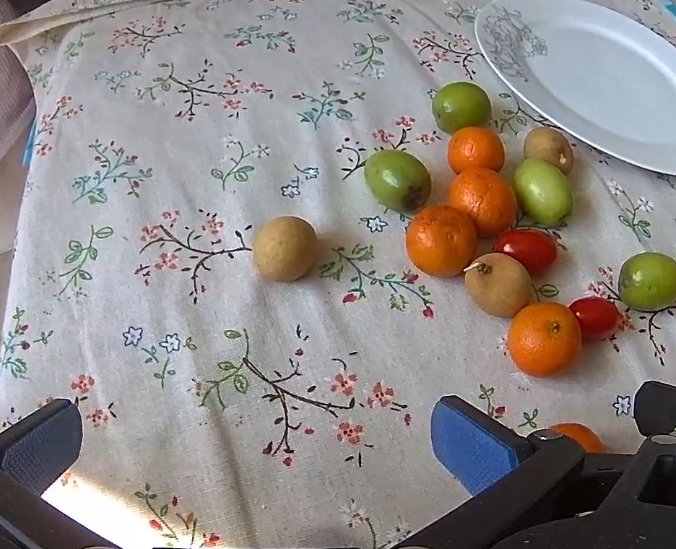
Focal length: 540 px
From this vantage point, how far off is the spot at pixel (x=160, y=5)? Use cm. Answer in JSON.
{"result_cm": 37.1}
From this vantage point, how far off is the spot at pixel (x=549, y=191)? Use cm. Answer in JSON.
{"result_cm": 24.2}
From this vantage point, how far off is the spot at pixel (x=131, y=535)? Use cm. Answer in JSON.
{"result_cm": 18.0}
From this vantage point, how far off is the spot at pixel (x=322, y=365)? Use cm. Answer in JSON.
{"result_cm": 21.9}
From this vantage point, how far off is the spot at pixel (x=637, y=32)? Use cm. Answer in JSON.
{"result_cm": 36.0}
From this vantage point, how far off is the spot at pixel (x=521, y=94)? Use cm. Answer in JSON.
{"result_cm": 28.9}
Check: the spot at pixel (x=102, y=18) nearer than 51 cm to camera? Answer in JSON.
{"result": true}
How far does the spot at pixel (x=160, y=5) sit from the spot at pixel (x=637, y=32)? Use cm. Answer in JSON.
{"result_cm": 38.7}
